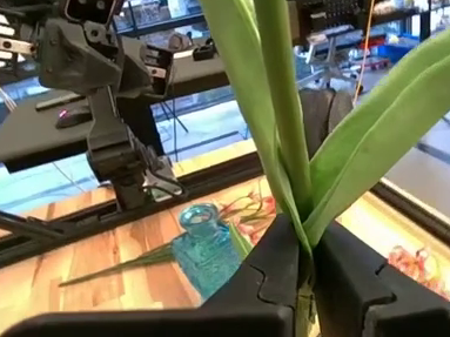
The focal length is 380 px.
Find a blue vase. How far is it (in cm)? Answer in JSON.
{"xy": [205, 253], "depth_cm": 43.0}
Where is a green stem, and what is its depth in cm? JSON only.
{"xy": [281, 40], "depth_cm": 7.5}
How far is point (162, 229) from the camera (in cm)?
64.0
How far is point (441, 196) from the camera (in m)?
1.989
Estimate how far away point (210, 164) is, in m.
0.818
